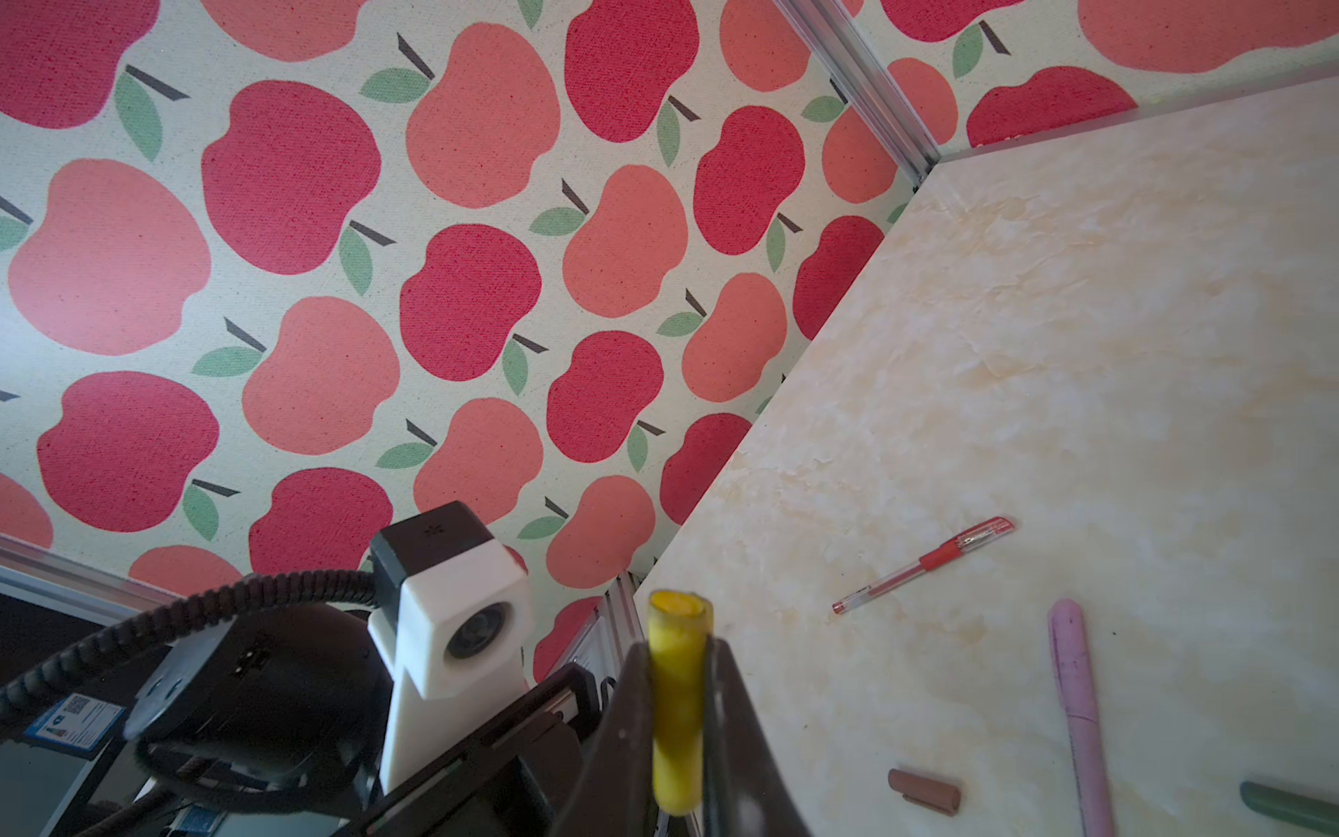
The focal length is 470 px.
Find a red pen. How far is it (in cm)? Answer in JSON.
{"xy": [997, 527], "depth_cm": 33.4}
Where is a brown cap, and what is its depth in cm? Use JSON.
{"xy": [936, 794], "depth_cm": 28.3}
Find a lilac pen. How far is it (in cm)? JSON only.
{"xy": [1071, 664], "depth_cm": 26.3}
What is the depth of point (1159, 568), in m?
0.26
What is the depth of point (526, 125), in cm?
54.6
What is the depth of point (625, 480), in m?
0.69
